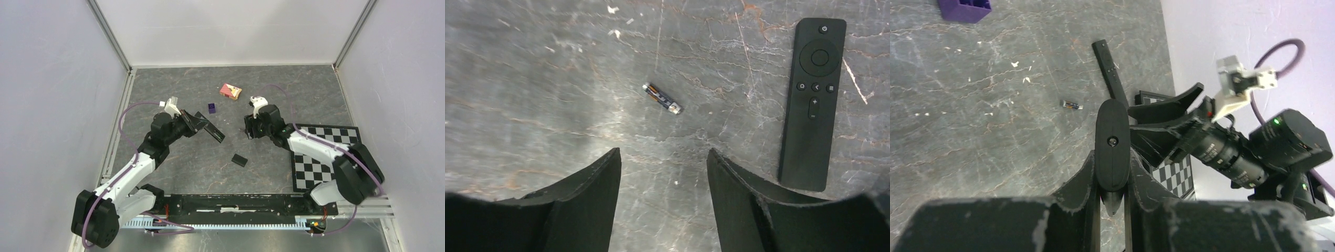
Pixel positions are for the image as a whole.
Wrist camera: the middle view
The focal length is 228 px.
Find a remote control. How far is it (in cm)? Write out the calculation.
Pixel: (812, 102)
Edges: (801, 189), (822, 18)
Apparent span = √((822 - 801)² + (189 - 18)²) = 172 px
True span ≈ 14.9 cm
Distance = focal length × true span / apparent span = 228 × 14.9 / 172 = 19.8 cm
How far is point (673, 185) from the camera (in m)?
0.224
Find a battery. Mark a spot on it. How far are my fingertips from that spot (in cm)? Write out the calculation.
Where the fingertips would meet: pixel (663, 151), depth ≈ 15.0 cm
Battery: pixel (662, 99), depth ≈ 21.6 cm
Forward = object depth - fingertip depth = 21.6 - 15.0 = 6.6 cm
Right of the fingertips ≈ -0.2 cm
Down from the fingertips ≈ -4.3 cm
Distance = √(forward² + right² + down²) = √(6.6² + (-0.2)² + (-4.3)²) = 7.9 cm
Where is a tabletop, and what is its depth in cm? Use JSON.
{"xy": [524, 79], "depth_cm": 24.1}
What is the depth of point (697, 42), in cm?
21.8
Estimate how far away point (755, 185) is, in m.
0.084
